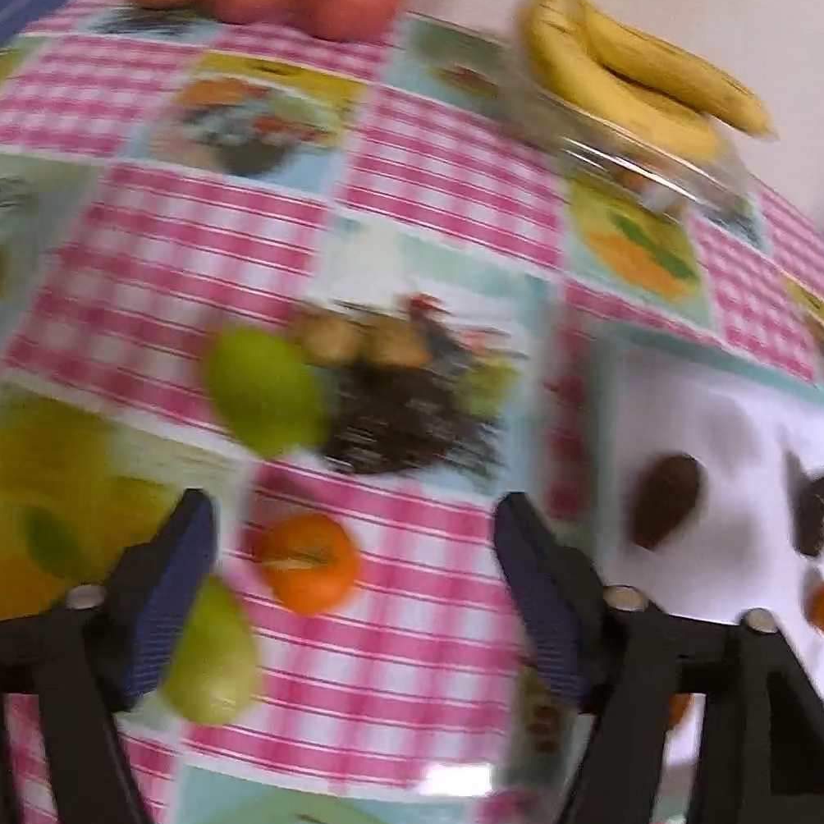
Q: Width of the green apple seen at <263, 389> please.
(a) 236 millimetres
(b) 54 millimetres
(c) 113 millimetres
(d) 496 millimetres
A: b
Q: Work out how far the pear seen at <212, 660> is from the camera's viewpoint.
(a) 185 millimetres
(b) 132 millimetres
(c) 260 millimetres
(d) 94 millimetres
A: b
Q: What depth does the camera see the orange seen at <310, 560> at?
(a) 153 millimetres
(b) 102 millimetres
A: a
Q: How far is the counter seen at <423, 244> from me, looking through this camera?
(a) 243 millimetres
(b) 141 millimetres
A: a
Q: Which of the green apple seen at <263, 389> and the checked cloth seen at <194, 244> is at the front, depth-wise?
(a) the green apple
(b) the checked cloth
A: a
